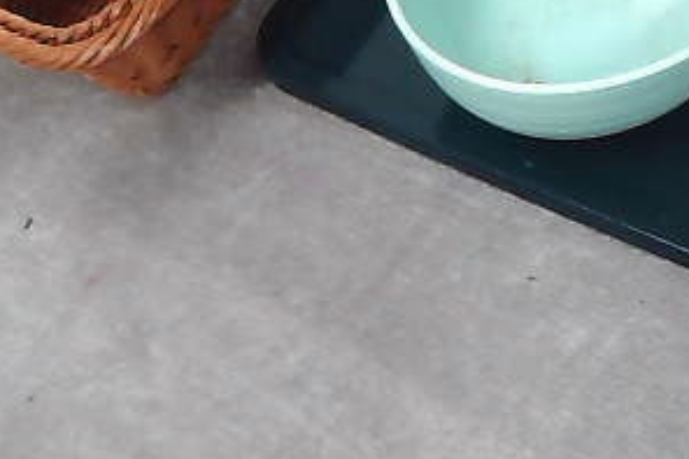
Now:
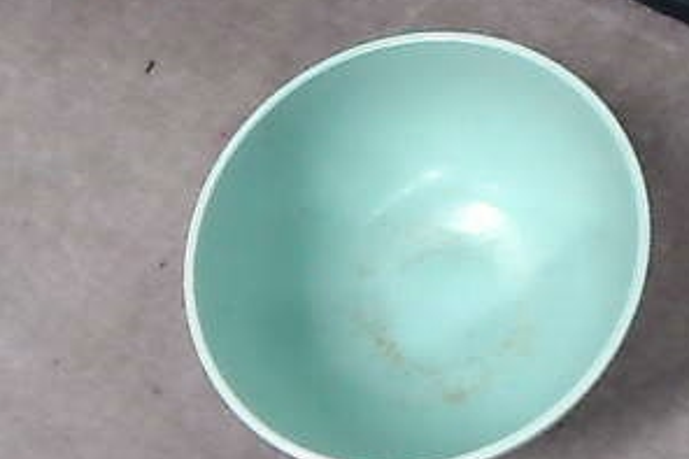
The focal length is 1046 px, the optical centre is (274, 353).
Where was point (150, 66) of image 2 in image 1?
[28, 223]
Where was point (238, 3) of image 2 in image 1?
[109, 169]
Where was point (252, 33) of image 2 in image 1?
[120, 194]
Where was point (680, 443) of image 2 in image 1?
out of view
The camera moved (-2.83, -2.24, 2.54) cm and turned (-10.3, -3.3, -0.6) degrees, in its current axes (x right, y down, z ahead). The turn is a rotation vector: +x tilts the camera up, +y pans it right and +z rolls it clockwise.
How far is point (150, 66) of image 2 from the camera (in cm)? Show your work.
In image 1: (28, 223)
Lens distortion: small
Without the rotation = (28, 223) rotated by (10.3, 3.3, 0.6) degrees = (85, 26)
Disparity in x = 85 - 150 = -65 px
Pixels from centre = 85 - 274 = -189 px
Depth = (focal length * move right - pixels from centre * move ahead) / disparity = (1046 * (-2.83) - (-189) * 2.54) / (-65) = (-2960.18 - (-480.06)) / (-65) = -2480.12 / (-65) = 38.2 cm
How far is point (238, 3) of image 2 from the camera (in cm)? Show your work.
In image 1: (109, 169)
Lens distortion: small
Without the rotation = (109, 169) rotated by (10.3, 3.3, 0.6) degrees = (167, -33)
Disparity in x = 167 - 238 = -71 px
Pixels from centre = 167 - 274 = -107 px
Depth = (focal length * move right - pixels from centre * move ahead) / disparity = (1046 * (-2.83) - (-107) * 2.54) / (-71) = (-2960.18 - (-271.78)) / (-71) = -2688.4 / (-71) = 37.9 cm
